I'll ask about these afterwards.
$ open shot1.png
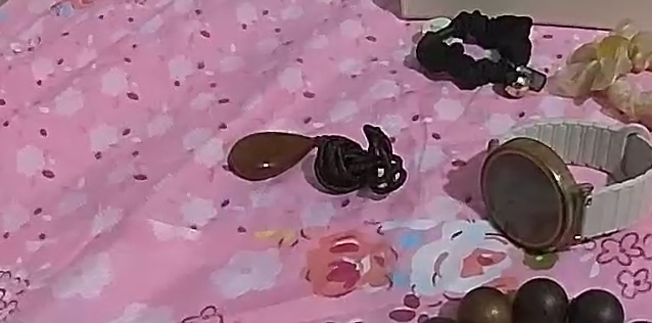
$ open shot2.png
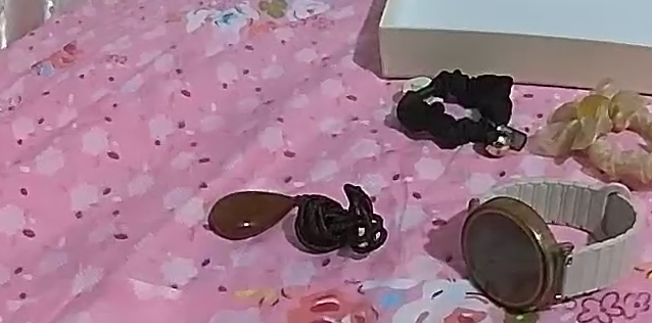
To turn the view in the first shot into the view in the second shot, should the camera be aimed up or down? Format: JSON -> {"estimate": "up"}
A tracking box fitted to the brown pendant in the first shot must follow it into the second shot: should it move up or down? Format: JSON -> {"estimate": "down"}
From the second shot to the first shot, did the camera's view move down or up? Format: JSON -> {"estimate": "down"}
